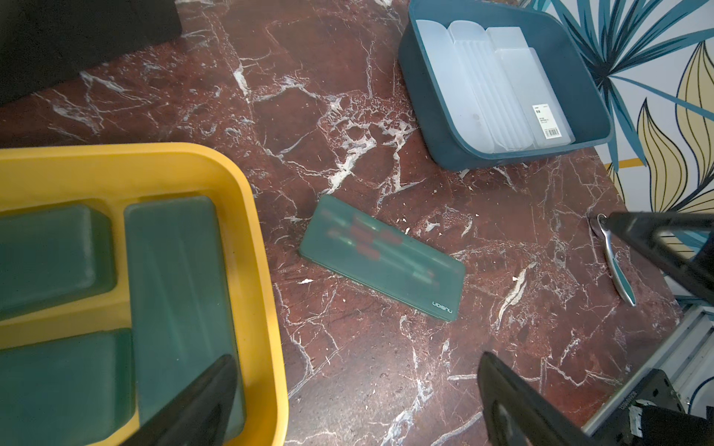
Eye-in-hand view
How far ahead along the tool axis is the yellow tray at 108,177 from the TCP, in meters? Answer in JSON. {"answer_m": 0.134}
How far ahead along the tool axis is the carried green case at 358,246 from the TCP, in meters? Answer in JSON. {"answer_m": 0.177}
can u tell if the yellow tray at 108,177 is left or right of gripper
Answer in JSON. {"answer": "left"}
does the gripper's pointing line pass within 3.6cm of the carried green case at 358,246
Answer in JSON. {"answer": false}
